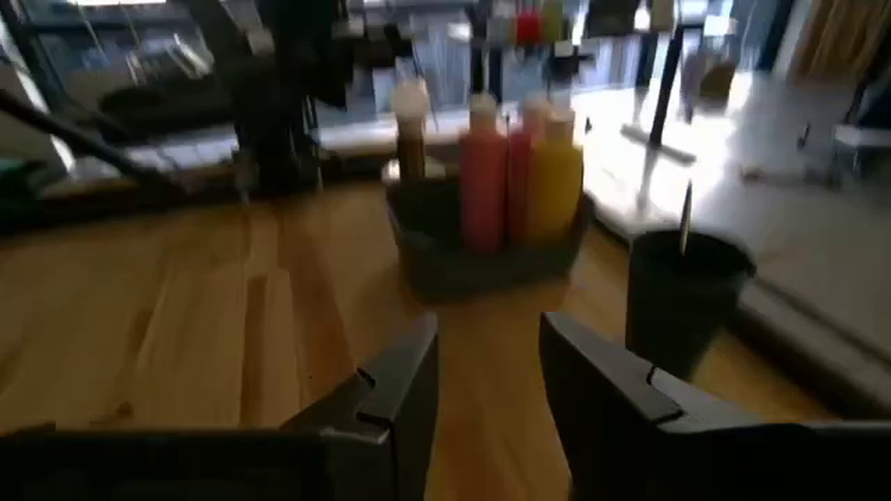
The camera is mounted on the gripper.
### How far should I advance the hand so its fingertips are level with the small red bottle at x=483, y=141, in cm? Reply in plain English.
Something like 35.7 centimeters.

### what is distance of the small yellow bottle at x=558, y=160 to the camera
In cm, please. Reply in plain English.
It's roughly 40.7 centimeters from the lens.

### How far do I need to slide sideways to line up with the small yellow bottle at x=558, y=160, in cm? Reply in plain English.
That's 8.3 centimeters to the right.

